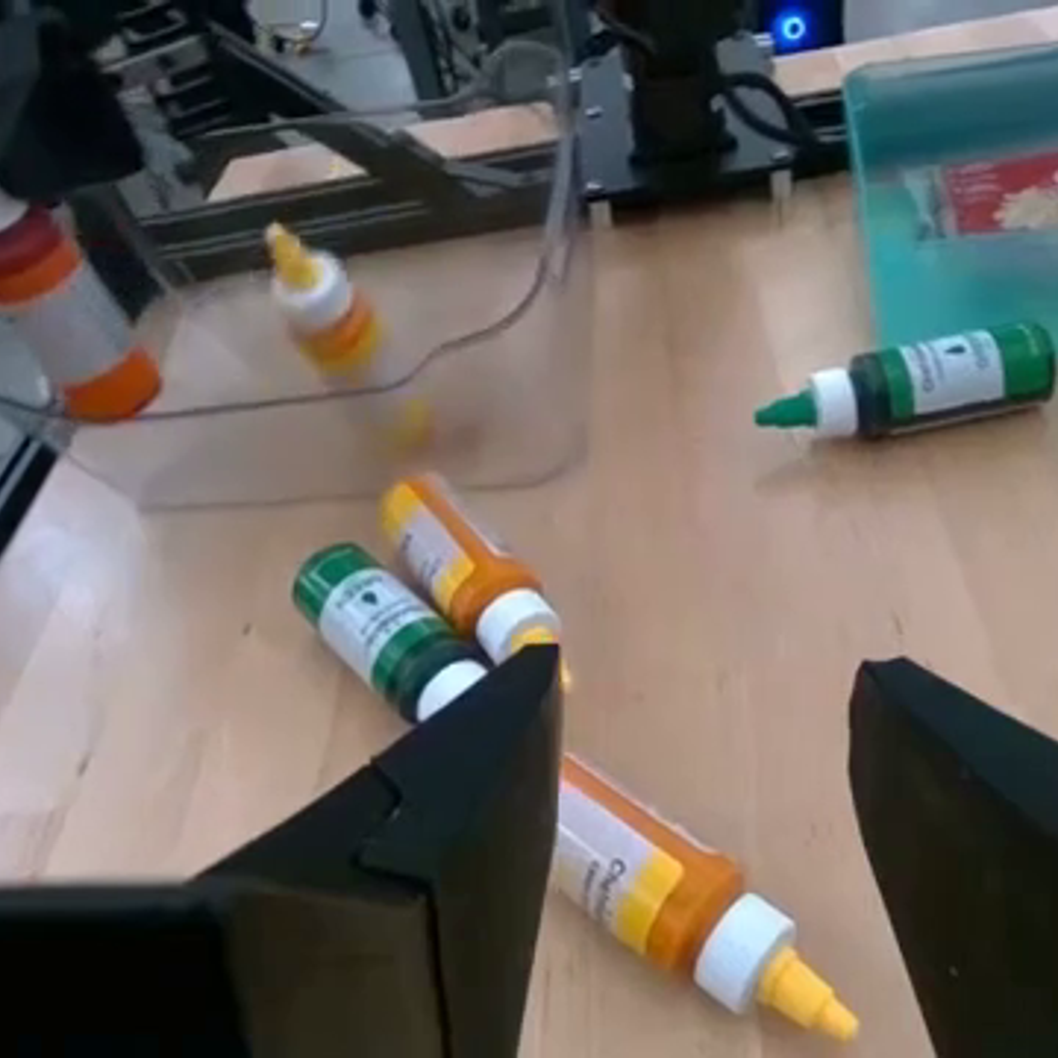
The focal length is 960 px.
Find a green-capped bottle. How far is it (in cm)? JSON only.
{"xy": [965, 377], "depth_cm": 37.7}
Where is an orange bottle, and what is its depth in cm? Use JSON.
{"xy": [650, 883], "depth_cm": 25.2}
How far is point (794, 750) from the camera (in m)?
0.309
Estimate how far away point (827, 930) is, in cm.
26.9
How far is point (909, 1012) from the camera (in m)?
0.250
